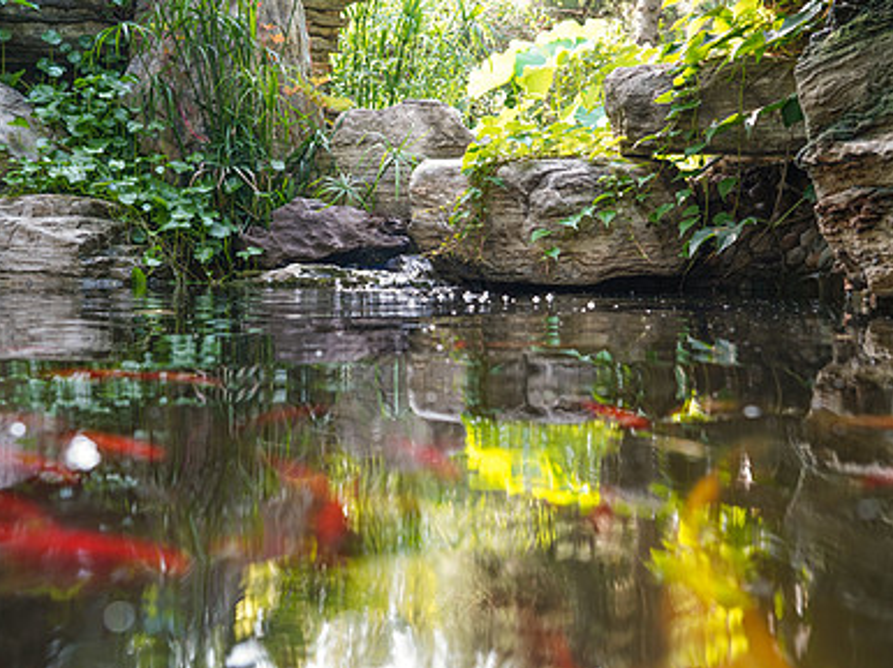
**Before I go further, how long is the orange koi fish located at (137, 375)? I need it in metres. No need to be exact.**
0.4 m

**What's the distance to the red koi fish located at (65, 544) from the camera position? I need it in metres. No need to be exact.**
1.0 m

